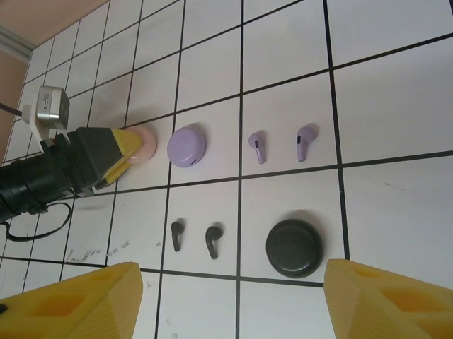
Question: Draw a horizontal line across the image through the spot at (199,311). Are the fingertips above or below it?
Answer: above

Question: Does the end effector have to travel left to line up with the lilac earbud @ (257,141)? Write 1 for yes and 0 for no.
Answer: 0

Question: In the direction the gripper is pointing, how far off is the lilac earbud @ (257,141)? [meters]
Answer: 0.197

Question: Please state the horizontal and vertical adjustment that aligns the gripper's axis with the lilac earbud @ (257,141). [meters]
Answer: 0.028 right, 0.025 down

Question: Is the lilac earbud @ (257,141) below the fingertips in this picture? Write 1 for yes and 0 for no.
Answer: 0

